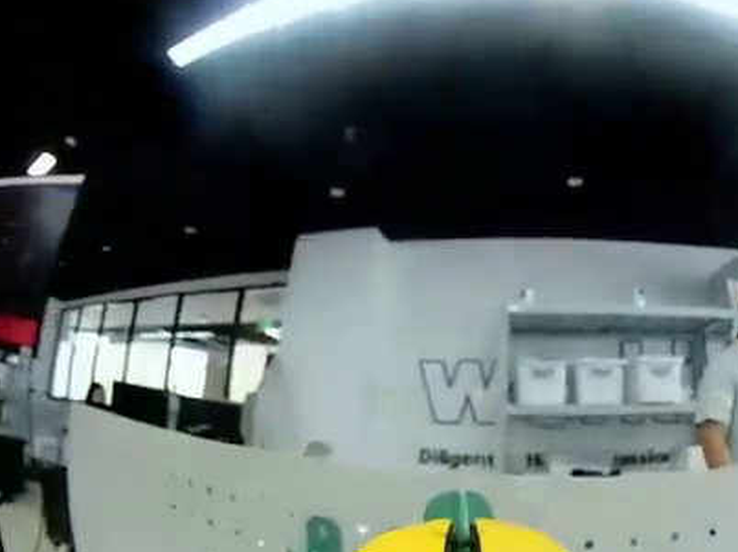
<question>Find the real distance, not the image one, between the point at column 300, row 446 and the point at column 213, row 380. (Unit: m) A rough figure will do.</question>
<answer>1.8 meters.</answer>
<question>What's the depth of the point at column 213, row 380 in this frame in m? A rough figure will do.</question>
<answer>3.9 meters.</answer>
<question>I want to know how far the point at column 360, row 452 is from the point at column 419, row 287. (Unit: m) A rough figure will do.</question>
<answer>1.3 meters.</answer>
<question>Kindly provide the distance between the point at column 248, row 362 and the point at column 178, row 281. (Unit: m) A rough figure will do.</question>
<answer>1.6 meters.</answer>
